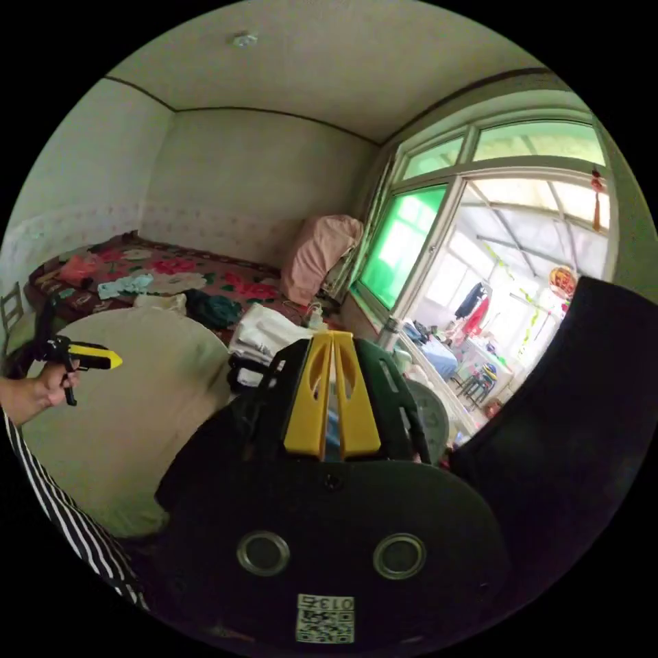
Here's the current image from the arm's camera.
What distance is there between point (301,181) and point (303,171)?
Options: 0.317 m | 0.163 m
0.163 m
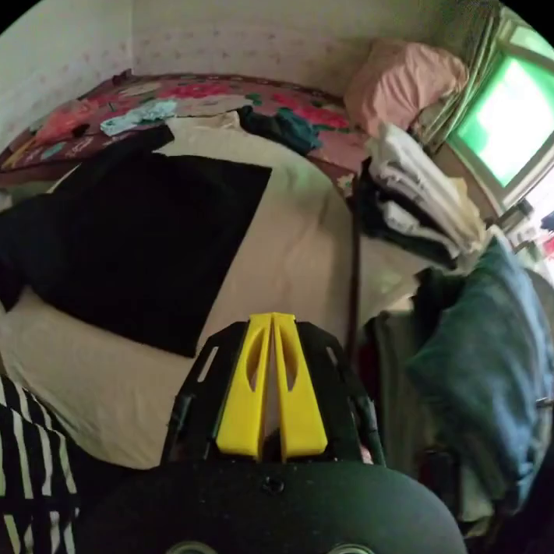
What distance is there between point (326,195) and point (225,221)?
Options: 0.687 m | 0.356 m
0.356 m
